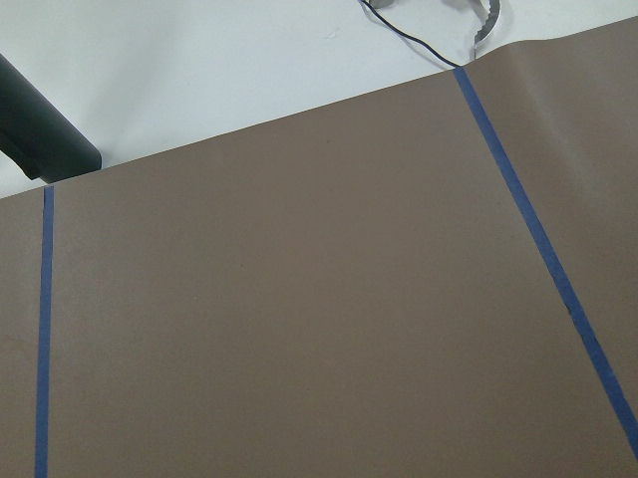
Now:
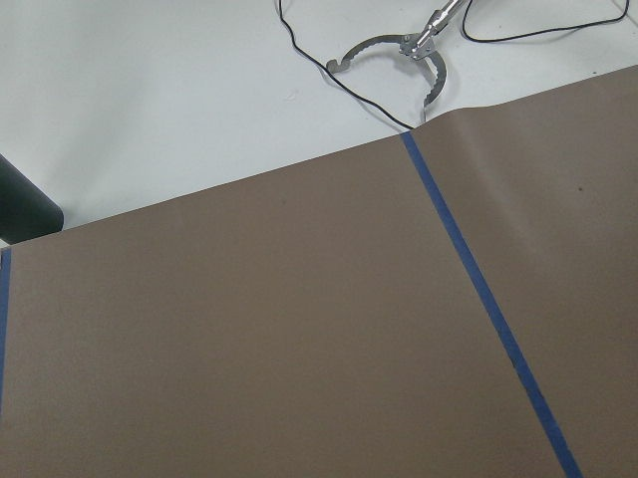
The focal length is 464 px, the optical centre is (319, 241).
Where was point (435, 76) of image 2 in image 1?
[487, 10]
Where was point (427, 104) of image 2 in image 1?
[477, 41]
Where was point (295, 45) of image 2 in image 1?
out of view
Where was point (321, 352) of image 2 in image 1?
[366, 293]
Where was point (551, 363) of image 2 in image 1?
[610, 311]
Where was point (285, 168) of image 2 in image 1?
[329, 106]
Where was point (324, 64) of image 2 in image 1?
[366, 0]
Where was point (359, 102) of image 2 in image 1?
[404, 39]
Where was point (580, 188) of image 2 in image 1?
out of view
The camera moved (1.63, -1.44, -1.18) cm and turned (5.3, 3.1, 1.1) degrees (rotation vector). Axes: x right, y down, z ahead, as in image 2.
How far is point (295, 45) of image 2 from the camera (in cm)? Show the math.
In image 1: out of view, so can't triangulate
Depth: about 69.3 cm
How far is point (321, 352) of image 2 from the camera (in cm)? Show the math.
In image 1: (366, 293)
Lens distortion: small
Without the rotation = (366, 293) rotated by (-5.3, -3.1, -1.1) degrees = (343, 336)
Disparity in x = 343 - 321 = 22 px
Pixels from centre = 343 - 319 = 24 px
Depth = (focal length * move right - pixels from centre * move ahead) / disparity = (464 * 1.63 - 24 * (-1.18)) / 22 = (756.32 - (-28.32)) / 22 = 784.64 / 22 = 35.7 cm
